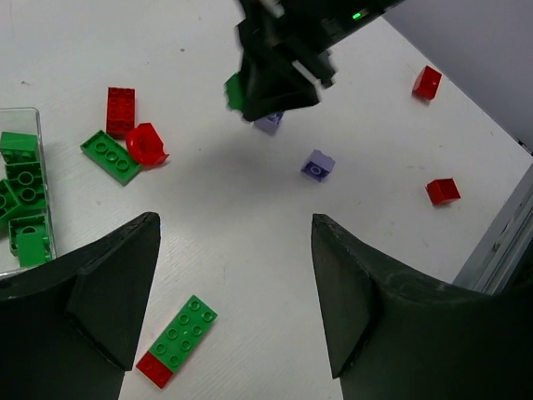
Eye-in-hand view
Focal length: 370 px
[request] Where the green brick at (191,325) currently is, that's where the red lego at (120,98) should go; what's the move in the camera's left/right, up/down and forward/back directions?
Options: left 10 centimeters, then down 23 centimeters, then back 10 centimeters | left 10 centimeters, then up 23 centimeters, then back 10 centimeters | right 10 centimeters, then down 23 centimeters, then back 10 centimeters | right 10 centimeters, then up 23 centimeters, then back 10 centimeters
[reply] right 10 centimeters, then down 23 centimeters, then back 10 centimeters
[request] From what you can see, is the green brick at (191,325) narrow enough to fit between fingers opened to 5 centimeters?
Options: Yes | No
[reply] Yes
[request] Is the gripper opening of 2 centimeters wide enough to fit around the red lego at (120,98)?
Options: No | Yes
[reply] No
